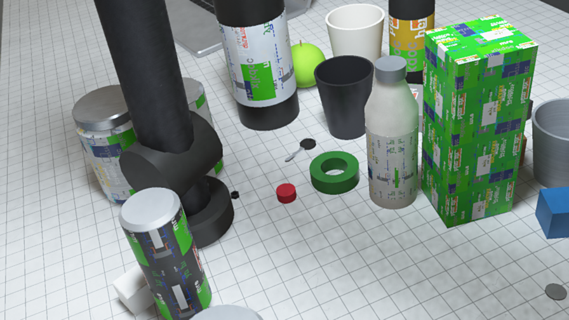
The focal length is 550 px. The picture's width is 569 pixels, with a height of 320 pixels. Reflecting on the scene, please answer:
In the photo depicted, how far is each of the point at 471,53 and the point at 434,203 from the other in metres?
0.191

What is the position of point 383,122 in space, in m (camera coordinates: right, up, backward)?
(0.097, 0.036, -0.540)

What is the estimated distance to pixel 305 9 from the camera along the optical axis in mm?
1038

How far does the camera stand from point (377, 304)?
0.517 meters

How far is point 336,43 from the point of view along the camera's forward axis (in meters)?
0.747

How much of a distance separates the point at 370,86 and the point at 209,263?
0.288 meters

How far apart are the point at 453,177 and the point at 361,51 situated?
0.890ft

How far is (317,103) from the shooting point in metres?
0.797

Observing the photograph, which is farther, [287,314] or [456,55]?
[287,314]

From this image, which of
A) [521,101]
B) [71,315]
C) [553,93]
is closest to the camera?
[521,101]

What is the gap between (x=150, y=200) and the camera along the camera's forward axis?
1.546ft

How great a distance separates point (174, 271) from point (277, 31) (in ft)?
1.104

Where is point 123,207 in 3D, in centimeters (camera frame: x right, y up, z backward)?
(-13.7, -4.0, -46.9)

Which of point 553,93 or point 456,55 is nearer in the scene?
point 456,55

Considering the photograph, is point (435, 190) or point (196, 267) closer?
point (196, 267)

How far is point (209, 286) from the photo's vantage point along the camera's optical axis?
1.772 ft

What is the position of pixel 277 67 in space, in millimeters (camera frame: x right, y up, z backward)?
(-9, 119, -708)

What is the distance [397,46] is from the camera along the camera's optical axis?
73.8 centimetres

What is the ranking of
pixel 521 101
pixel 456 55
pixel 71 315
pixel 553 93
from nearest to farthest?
pixel 456 55
pixel 521 101
pixel 71 315
pixel 553 93

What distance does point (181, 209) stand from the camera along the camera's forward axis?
1.545 feet

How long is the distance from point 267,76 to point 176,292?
12.52 inches

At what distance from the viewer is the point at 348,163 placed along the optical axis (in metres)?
0.652

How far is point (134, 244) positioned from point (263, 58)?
319mm
